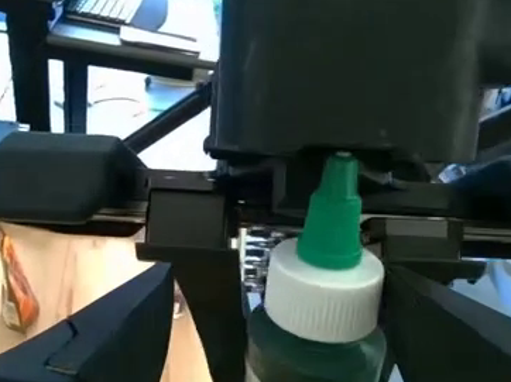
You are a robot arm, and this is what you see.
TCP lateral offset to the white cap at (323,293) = Right 0.009 metres.
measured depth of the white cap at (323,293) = 0.100 metres.
